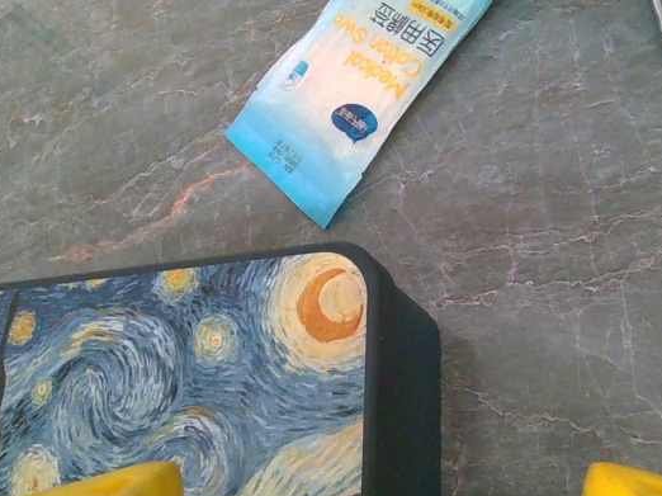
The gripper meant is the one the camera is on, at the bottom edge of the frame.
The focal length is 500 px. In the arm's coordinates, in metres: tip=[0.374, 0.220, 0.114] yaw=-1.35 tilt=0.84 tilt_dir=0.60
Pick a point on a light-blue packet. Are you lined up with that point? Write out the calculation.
Light-blue packet: pixel (358, 89)
Where the gripper would land if lowered vertically: (484, 472)
Offset right in the picture ≈ -0.044 m
Offset up in the picture ≈ 0.168 m
Picture right, in the arm's axes = (cos(yaw), sin(yaw)) = (cos(-1.35), sin(-1.35)) = (0.219, -0.976)
Picture up, in the arm's axes = (-sin(yaw), cos(yaw)) = (0.976, 0.219)
Move = offset right × picture right + offset up × picture up = -0.044 × (0.219, -0.976) + 0.168 × (0.976, 0.219) = (0.154, 0.080) m
Goal = tip + move = (0.374, 0.220) + (0.154, 0.080) = (0.528, 0.300) m
Distance to move = √(0.154² + 0.080²) = 0.174 m
Lined up (within 0.02 m)? 0.174 ≥ 0.02, so no
